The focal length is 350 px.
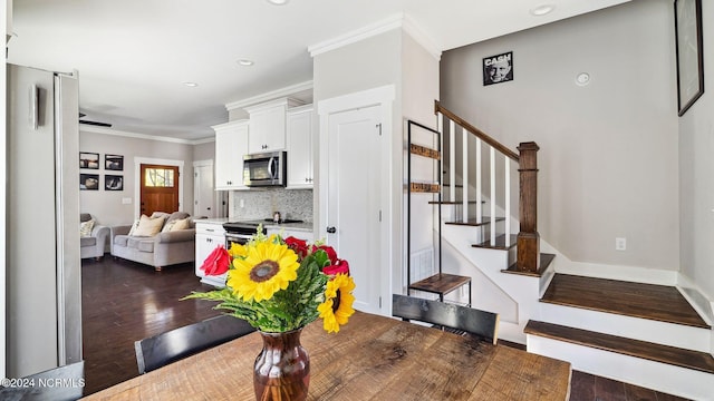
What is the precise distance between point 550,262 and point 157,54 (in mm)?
4366

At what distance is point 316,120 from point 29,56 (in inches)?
123

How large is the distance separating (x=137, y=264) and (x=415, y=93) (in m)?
6.03

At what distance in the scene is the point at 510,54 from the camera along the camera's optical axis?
3842mm

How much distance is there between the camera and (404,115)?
2857mm

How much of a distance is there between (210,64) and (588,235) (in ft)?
14.2

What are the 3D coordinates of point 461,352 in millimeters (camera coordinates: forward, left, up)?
(1187, -357, -521)

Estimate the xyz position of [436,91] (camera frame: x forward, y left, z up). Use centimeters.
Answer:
(346, -79, 108)

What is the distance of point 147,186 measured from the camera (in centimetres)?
809

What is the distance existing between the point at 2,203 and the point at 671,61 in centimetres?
476

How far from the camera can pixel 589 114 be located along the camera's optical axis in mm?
3410

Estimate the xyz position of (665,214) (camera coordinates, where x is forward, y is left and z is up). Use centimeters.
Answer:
(309, -275, -12)

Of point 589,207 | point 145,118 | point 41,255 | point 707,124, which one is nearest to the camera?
point 41,255

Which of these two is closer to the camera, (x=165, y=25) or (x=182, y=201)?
(x=165, y=25)

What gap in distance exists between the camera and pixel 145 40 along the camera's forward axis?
10.6ft

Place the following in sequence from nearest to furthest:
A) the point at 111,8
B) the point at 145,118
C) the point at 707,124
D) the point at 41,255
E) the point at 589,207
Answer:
the point at 41,255 → the point at 707,124 → the point at 111,8 → the point at 589,207 → the point at 145,118

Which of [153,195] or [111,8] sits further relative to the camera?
[153,195]

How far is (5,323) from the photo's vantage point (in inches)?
66.6

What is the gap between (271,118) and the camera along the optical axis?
4.59m

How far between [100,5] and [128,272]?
443 cm

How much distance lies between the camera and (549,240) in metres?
3.63

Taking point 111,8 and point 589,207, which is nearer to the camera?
point 111,8

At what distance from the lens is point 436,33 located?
3.13m
